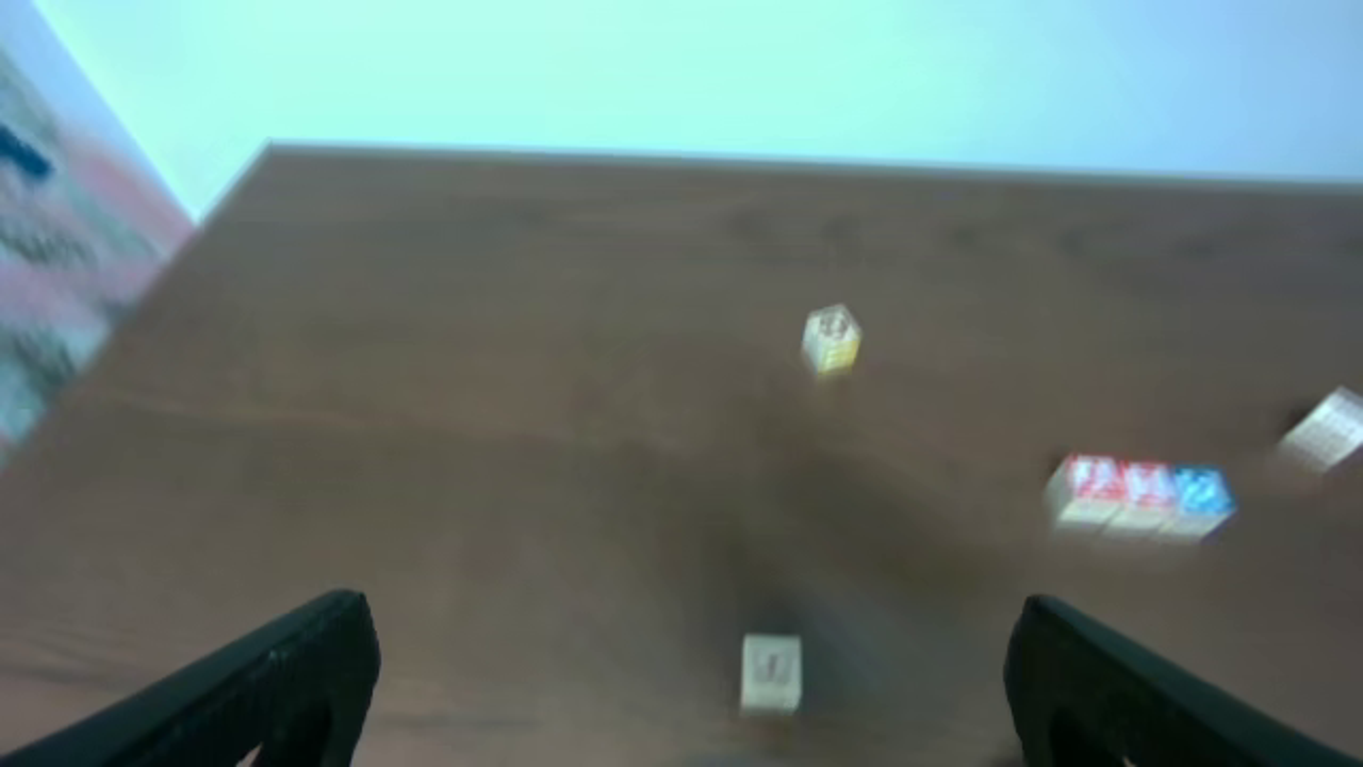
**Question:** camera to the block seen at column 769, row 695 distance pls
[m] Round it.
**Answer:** 0.36 meters

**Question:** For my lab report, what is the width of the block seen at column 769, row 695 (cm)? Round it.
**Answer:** 3 centimeters

